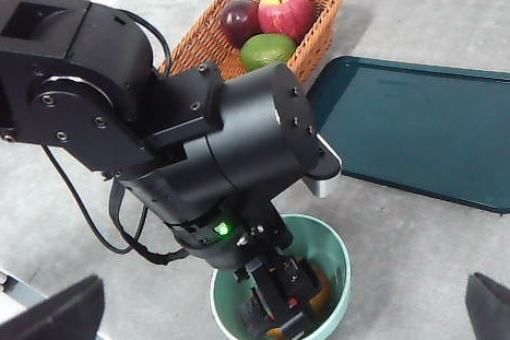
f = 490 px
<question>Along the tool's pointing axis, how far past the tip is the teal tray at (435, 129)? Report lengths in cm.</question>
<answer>Roughly 38.0cm ahead of the tips.</answer>
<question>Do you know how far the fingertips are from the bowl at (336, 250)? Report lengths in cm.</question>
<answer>My estimate: 28.5cm.</answer>
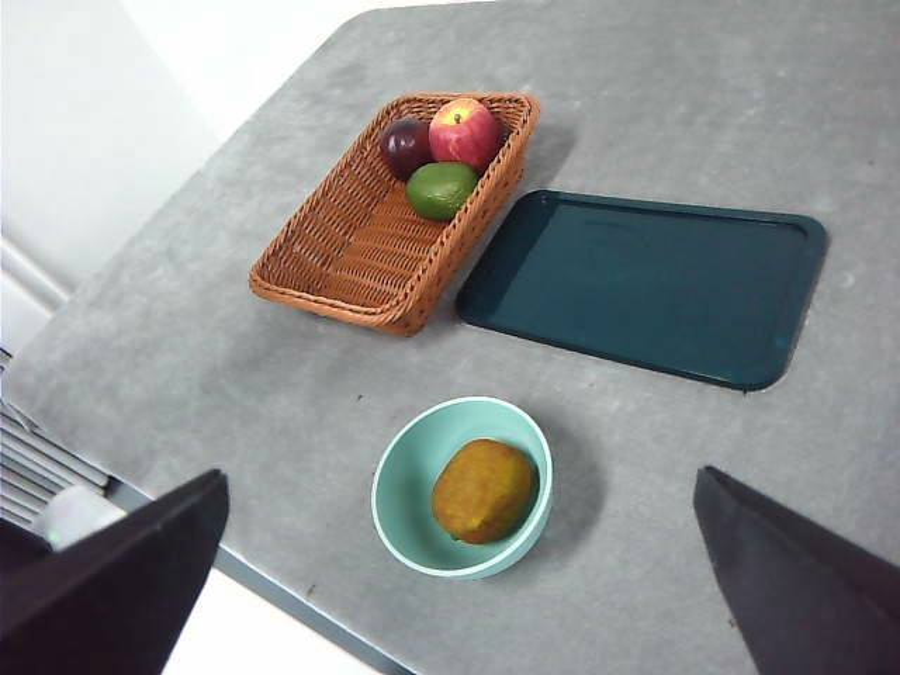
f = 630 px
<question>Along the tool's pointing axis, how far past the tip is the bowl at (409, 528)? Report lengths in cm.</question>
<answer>Roughly 23.8cm ahead of the tips.</answer>
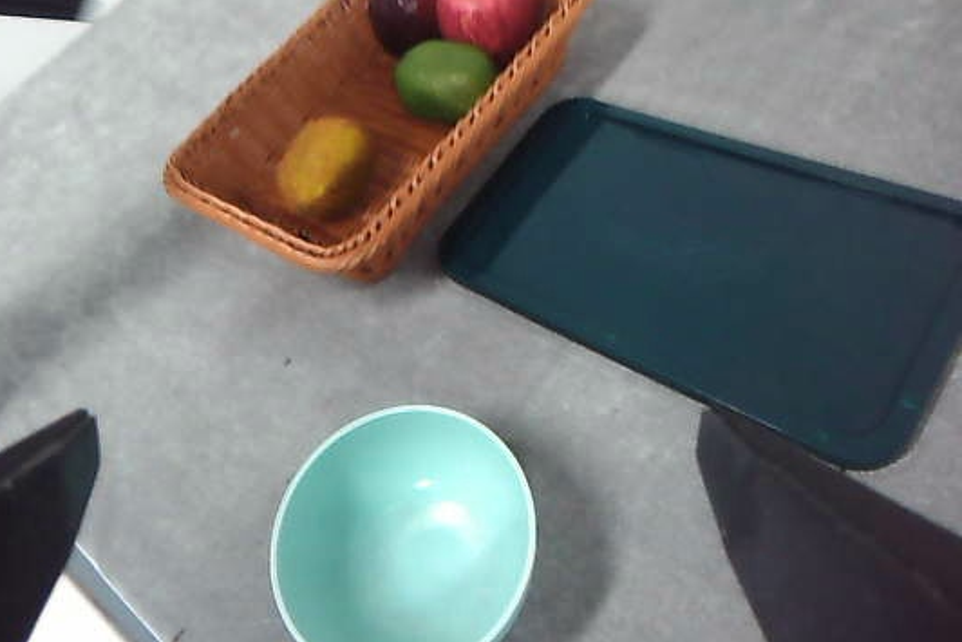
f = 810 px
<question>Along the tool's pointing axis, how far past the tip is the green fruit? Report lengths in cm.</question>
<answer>Roughly 42.9cm ahead of the tips.</answer>
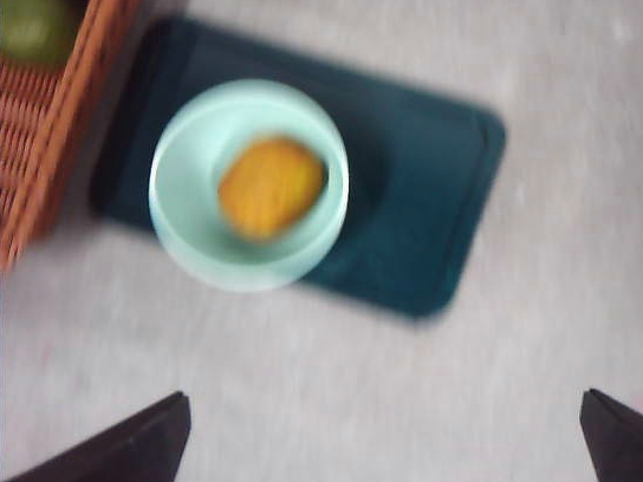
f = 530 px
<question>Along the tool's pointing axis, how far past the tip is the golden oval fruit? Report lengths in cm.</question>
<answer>Roughly 26.1cm ahead of the tips.</answer>
